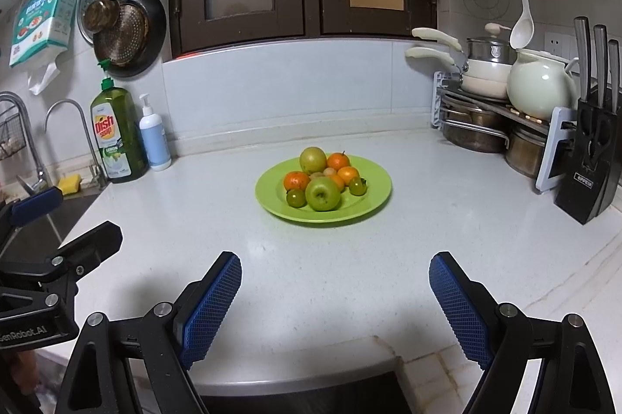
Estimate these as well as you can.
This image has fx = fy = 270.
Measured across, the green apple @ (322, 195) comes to 5 cm.
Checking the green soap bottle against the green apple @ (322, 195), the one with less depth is the green apple.
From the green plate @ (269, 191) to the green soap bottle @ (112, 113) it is 41 cm.
